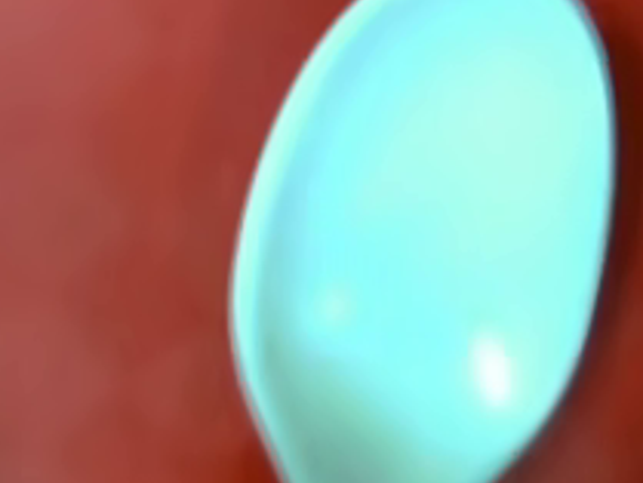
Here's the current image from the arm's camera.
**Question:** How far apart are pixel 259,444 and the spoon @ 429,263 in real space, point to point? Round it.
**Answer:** Somewhere around 0.03 m.

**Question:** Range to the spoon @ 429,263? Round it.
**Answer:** It's roughly 0.09 m from the lens.

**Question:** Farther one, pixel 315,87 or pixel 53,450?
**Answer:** Pixel 53,450, it's more distant.

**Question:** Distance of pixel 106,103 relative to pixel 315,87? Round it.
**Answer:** The distance is about 0.02 m.

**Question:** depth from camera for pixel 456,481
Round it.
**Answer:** 0.09 m.

